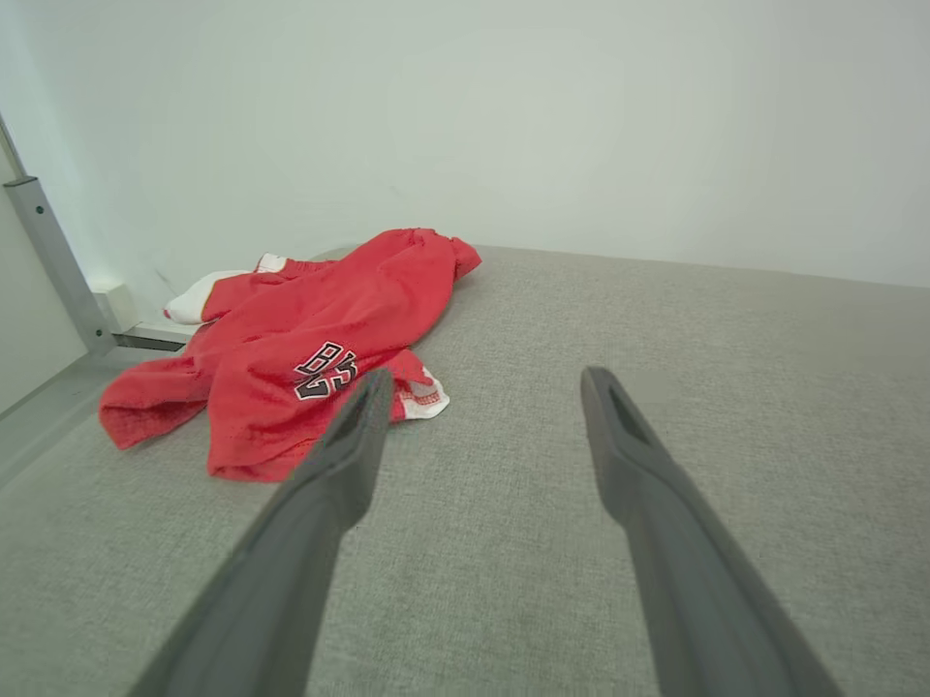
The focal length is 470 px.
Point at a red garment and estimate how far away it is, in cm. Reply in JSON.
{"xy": [293, 349], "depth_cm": 26.1}
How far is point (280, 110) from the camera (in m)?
0.64
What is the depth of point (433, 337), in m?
0.33
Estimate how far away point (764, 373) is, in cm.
28.7
